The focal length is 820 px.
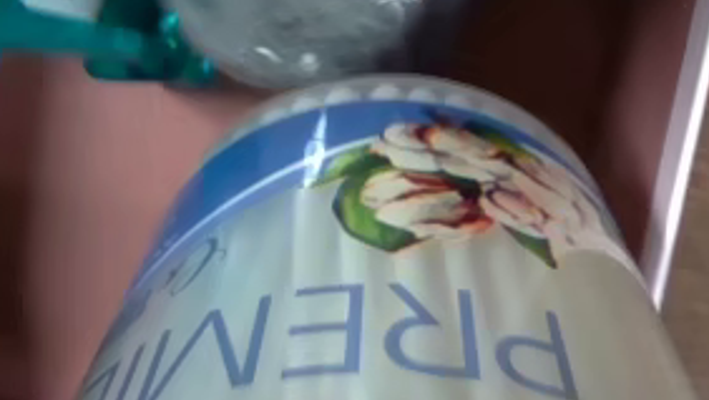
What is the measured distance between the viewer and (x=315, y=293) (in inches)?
2.96

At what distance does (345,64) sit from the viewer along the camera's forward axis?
0.119m

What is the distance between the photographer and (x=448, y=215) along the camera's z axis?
85 millimetres

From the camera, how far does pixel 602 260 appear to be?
0.294 ft

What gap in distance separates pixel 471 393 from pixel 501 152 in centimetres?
4.1

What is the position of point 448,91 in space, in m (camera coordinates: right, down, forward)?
(0.013, -0.015, 0.110)

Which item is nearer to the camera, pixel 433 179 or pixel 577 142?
pixel 433 179

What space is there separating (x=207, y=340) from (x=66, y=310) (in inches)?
6.85

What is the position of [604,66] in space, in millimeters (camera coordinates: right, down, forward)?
(64, -34, 206)

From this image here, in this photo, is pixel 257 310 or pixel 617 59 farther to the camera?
pixel 617 59

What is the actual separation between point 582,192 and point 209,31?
0.057 metres

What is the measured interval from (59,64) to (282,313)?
0.175 meters

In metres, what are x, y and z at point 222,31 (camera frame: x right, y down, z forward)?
(-0.019, -0.024, 0.118)

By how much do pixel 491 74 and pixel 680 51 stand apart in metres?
0.091

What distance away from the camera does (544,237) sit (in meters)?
0.086

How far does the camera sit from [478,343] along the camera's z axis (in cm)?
7.0

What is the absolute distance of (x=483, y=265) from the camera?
0.078m

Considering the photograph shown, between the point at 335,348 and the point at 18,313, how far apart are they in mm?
192

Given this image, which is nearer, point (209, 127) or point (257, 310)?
point (257, 310)

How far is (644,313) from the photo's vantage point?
3.54 inches

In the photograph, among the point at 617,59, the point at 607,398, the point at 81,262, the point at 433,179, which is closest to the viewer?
the point at 607,398

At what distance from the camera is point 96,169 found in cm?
22.8

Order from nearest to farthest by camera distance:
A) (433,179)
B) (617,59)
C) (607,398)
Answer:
(607,398) < (433,179) < (617,59)
